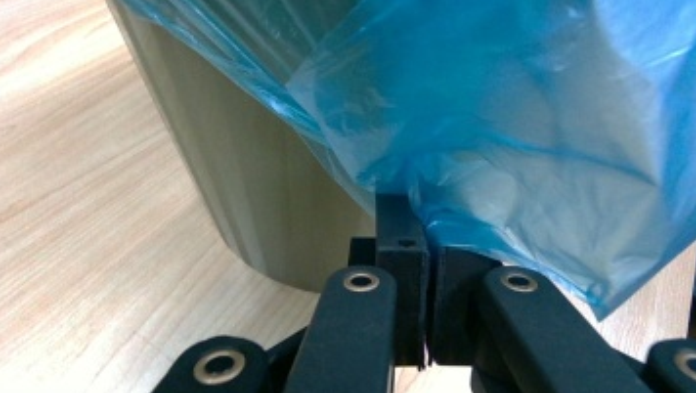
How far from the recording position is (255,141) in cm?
14.0

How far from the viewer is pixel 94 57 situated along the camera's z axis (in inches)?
12.79

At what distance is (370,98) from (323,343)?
0.204ft

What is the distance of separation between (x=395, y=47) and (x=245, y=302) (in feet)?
0.55

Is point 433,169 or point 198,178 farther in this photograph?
point 198,178

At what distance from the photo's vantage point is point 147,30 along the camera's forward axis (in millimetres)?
119

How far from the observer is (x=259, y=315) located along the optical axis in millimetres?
217

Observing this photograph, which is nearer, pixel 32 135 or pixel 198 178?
pixel 198 178

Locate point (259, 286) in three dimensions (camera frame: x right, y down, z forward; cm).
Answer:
(-4.6, 4.8, 22.7)

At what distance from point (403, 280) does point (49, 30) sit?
38.0 cm

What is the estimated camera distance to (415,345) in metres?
0.08

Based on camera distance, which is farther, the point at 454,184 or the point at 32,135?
the point at 32,135

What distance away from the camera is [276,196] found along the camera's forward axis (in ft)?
0.53

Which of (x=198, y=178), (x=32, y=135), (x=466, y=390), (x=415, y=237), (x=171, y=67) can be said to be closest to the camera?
(x=415, y=237)

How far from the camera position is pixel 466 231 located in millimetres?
93

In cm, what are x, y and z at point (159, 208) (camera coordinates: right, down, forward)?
(-10.8, 0.7, 25.1)

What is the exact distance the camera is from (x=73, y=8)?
14.17 inches

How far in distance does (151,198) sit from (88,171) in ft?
0.14

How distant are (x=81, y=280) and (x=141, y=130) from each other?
4.24 inches

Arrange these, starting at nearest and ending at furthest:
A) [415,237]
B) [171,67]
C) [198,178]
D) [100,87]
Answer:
[415,237], [171,67], [198,178], [100,87]

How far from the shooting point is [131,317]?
0.21 metres

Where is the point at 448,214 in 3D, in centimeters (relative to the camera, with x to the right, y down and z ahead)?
(2.3, 0.4, 9.5)
